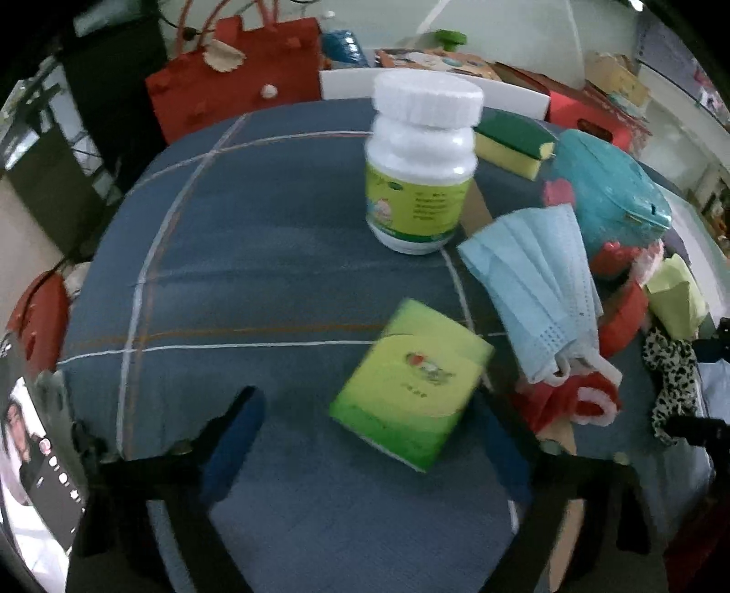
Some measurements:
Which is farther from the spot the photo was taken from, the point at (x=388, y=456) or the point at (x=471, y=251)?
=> point at (x=471, y=251)
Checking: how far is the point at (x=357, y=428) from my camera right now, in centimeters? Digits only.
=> 10.0
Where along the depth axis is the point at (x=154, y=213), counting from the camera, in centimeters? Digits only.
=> 19.0
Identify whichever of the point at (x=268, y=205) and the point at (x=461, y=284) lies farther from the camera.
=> point at (x=268, y=205)
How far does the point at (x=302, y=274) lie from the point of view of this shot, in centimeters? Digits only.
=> 15.9
